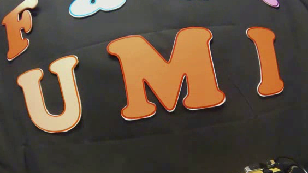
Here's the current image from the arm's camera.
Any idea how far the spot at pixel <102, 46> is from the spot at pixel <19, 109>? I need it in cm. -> 51.2
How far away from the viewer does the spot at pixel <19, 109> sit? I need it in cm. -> 62.5
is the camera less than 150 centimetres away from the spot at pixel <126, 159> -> Yes.
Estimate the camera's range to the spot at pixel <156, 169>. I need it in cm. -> 61.3
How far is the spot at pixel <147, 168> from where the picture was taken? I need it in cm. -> 61.2
